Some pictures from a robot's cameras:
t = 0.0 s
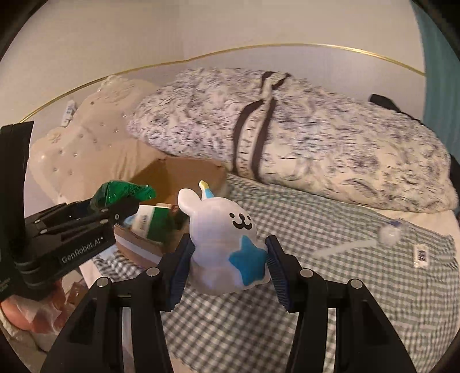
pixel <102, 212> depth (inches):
5.1
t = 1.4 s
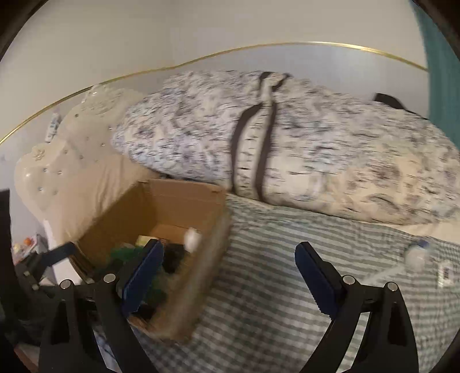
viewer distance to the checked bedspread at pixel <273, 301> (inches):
10.4
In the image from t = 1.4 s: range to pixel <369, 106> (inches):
18.0
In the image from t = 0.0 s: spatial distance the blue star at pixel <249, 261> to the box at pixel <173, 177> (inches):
18.9
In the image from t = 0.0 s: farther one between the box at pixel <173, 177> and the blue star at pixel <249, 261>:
box
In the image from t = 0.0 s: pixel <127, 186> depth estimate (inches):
7.1
